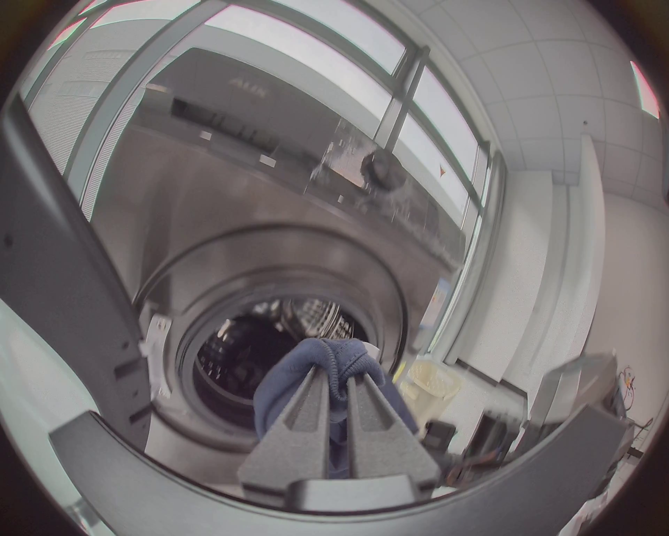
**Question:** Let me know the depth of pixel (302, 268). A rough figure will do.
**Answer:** about 21 cm

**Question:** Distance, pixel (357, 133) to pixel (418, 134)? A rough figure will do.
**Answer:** about 150 cm

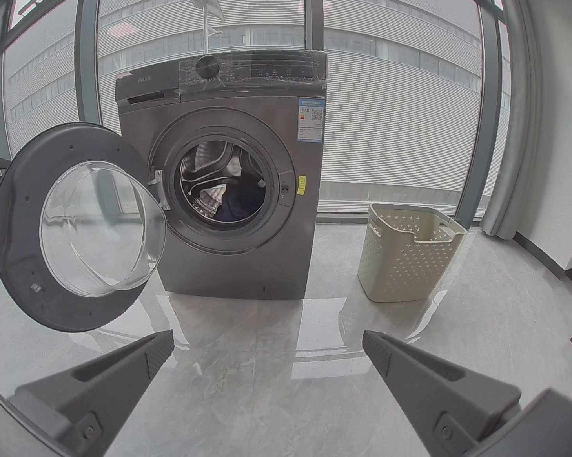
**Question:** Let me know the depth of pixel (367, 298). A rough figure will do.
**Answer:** about 83 cm

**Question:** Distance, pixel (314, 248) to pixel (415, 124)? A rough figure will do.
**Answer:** about 109 cm

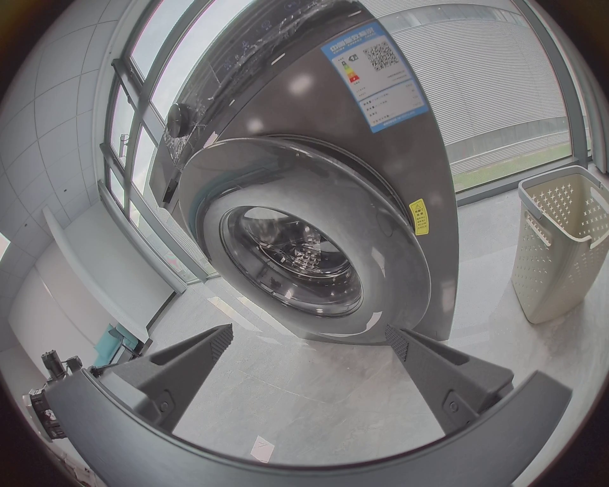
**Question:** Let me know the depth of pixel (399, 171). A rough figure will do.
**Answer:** about 16 cm

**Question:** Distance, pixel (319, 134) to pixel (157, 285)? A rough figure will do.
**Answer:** about 398 cm

